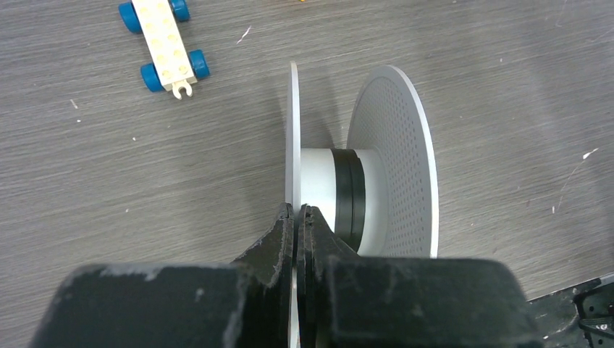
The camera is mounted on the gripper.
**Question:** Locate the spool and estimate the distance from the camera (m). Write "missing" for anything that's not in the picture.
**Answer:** (394,155), 0.19 metres

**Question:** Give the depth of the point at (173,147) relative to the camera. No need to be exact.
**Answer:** roughly 0.32 metres

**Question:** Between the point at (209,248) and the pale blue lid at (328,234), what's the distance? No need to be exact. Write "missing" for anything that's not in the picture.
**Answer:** missing

